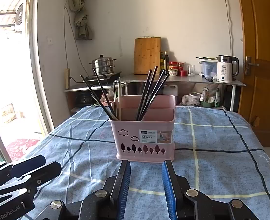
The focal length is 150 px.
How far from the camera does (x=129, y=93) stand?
1.516 m

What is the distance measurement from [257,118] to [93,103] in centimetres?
181.8

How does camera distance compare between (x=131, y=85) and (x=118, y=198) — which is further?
(x=131, y=85)

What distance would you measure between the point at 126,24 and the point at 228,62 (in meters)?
1.232

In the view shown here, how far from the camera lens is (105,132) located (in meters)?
0.496

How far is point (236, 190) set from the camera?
21.4 cm

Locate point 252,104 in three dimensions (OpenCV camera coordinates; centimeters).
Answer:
(117.1, -9.3, 116.9)

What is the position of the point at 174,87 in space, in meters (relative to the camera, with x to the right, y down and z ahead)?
(0.423, -0.255, 1.594)

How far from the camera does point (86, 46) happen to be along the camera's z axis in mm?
1851

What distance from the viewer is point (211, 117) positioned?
0.537 metres

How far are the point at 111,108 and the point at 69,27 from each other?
170.0cm

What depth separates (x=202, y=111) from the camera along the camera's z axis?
589 mm

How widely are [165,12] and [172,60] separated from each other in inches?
23.85

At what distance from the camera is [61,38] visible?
1430mm

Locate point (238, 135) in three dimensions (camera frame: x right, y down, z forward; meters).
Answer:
(0.332, 0.071, 0.395)

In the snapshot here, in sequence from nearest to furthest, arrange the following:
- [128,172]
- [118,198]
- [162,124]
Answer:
[118,198] < [128,172] < [162,124]

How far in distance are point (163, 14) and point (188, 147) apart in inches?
64.23

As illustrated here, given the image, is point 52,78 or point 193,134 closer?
point 193,134

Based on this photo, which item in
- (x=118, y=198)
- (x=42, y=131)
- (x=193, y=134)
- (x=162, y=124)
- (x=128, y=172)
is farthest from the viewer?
(x=42, y=131)

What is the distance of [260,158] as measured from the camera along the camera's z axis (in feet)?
0.911

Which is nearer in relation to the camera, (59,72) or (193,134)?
(193,134)

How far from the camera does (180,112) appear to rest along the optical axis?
60.2cm

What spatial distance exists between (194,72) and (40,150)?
5.122ft
